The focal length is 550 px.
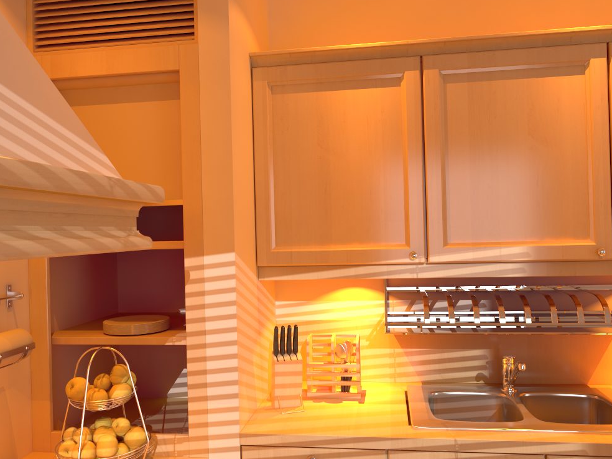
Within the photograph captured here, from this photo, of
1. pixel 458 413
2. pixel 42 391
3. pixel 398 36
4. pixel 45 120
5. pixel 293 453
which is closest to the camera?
pixel 45 120

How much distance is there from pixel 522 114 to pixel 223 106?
39.1 inches

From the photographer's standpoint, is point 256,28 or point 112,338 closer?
point 112,338

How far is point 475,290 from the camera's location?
2172mm

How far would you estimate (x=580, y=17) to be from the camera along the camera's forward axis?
213 cm

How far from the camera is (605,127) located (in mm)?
1802

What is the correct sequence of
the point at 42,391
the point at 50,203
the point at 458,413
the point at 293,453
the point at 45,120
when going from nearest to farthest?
the point at 50,203
the point at 45,120
the point at 293,453
the point at 42,391
the point at 458,413

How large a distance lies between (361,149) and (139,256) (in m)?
1.10

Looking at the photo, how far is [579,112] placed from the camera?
1.82 metres

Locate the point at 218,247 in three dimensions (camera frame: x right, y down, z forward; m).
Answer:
(-0.27, 0.06, 1.72)

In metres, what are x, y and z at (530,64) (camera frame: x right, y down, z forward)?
(0.75, -0.55, 1.84)

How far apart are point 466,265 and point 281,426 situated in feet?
2.68

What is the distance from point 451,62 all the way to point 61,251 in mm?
1481

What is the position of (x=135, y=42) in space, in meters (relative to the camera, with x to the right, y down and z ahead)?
(-0.55, -0.61, 1.79)

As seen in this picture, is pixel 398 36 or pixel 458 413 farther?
pixel 398 36

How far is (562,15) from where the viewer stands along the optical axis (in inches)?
84.1

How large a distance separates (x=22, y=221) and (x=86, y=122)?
118 centimetres

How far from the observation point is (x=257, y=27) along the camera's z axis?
6.91ft

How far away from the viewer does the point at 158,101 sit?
182 cm

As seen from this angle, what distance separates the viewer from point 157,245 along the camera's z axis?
5.87 feet

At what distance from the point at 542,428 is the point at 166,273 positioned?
1.54 m

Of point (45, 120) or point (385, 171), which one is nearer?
point (45, 120)

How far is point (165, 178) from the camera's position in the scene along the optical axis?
71.4 inches
